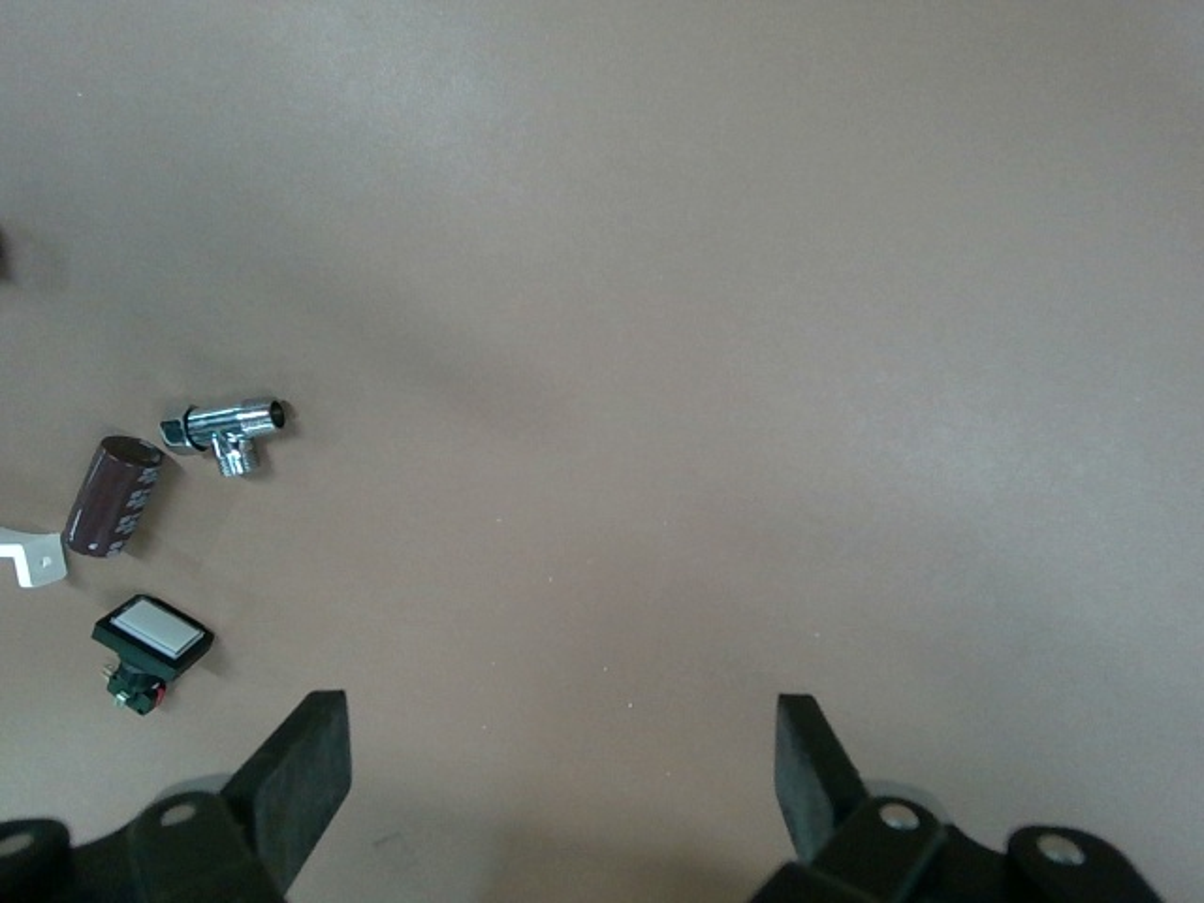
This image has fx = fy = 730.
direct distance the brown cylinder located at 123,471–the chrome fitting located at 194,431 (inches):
2
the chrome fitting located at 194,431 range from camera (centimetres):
37
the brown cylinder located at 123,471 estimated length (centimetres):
7
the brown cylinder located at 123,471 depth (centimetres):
37
